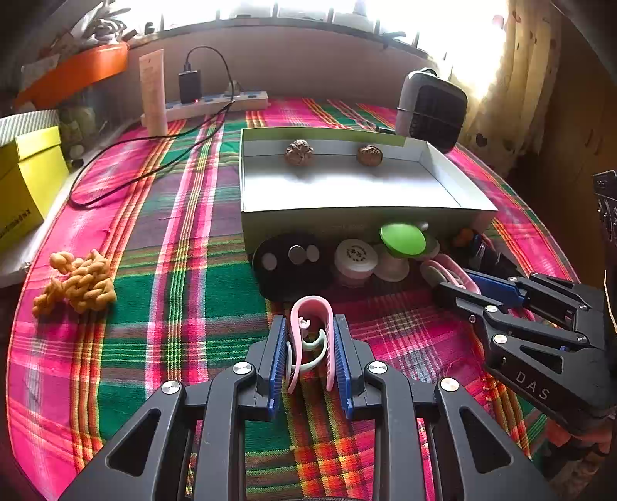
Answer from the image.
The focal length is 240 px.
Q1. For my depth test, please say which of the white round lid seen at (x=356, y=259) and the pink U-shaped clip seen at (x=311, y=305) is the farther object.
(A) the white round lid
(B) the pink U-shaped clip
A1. A

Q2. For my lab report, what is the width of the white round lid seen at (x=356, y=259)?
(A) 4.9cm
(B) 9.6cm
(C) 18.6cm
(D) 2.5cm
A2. D

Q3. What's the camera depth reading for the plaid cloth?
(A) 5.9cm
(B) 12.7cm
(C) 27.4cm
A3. B

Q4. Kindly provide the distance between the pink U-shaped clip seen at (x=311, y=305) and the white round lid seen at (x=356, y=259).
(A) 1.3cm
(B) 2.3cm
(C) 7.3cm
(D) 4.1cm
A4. D

